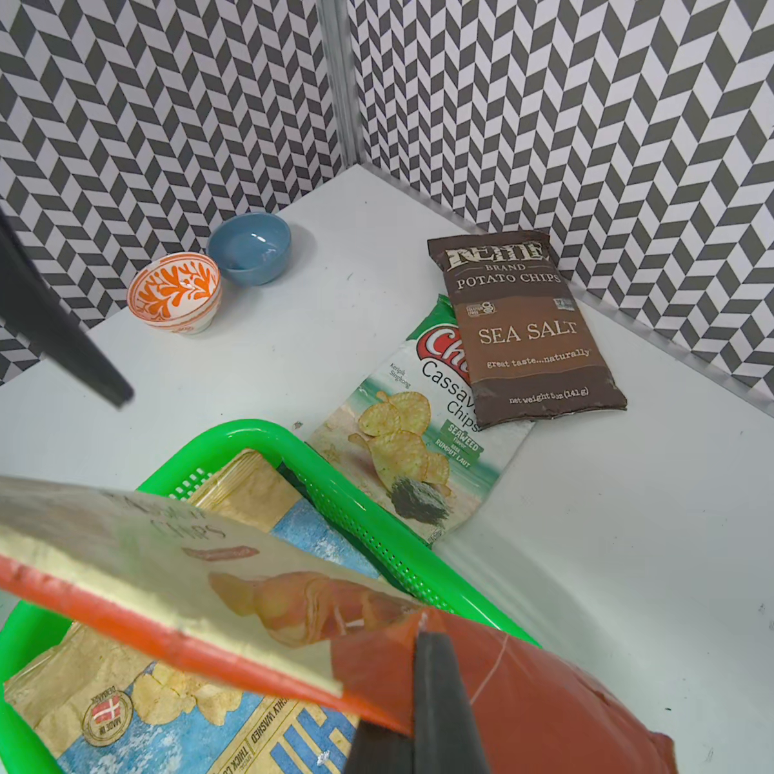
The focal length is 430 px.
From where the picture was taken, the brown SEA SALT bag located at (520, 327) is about 50.7 cm away.
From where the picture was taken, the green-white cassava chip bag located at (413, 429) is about 48.3 cm away.
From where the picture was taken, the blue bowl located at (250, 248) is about 62.5 cm away.
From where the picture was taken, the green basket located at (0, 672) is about 30.3 cm away.
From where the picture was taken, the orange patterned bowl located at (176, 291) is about 58.7 cm away.
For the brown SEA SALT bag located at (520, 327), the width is 15.4 cm.
